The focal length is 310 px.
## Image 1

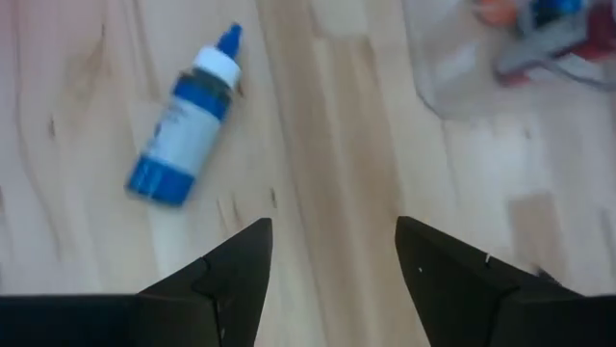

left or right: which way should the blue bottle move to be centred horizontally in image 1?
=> right
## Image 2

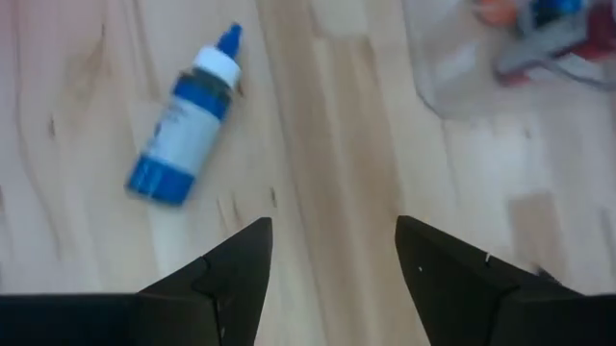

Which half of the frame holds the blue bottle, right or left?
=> left
